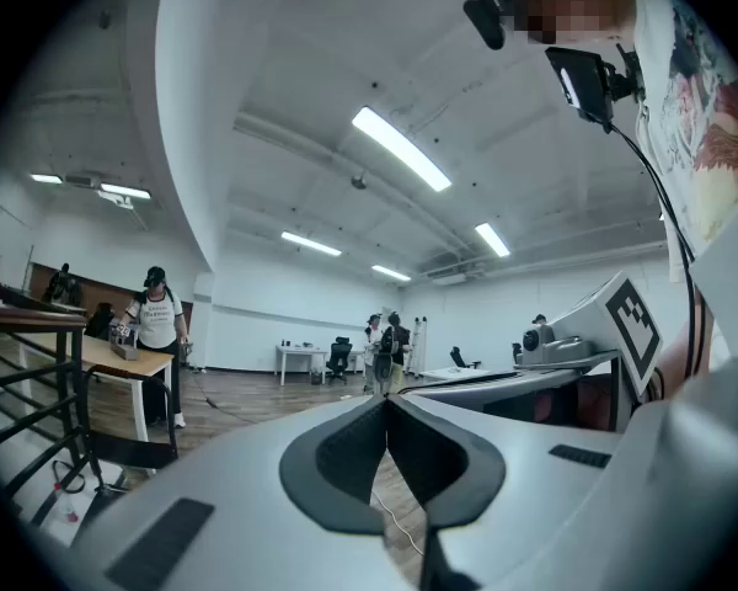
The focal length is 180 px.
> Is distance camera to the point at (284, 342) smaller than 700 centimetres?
yes
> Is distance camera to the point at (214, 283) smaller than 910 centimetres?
yes
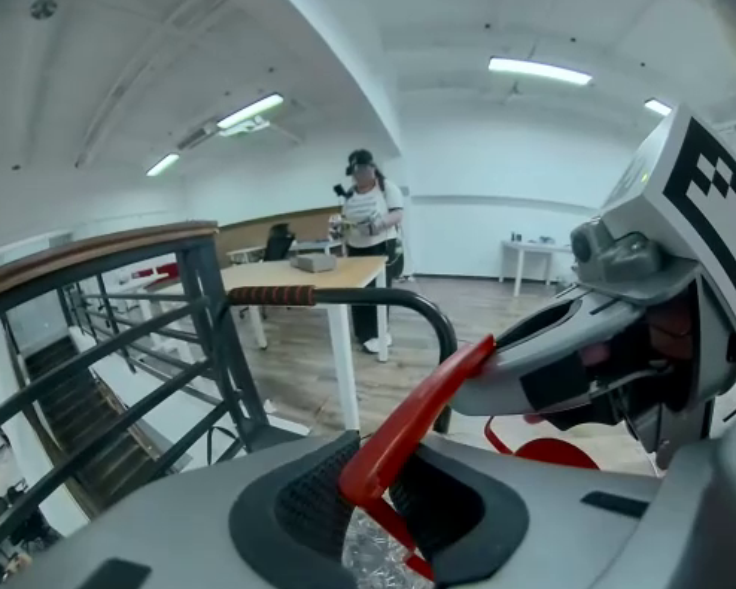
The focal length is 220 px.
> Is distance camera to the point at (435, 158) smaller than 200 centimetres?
no
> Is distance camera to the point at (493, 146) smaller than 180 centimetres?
no
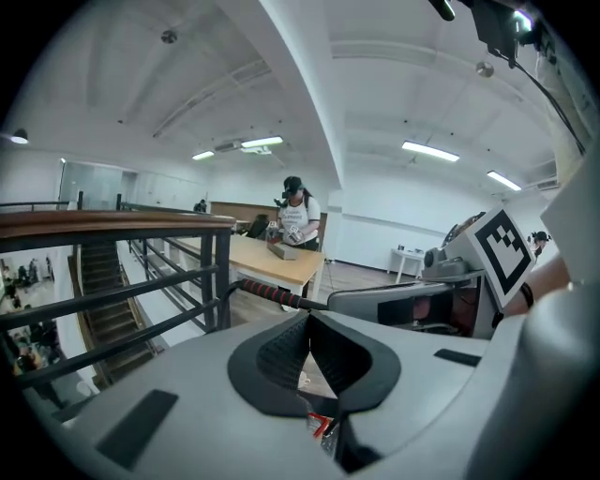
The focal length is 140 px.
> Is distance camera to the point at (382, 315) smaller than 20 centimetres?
yes
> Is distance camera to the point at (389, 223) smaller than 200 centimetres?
no
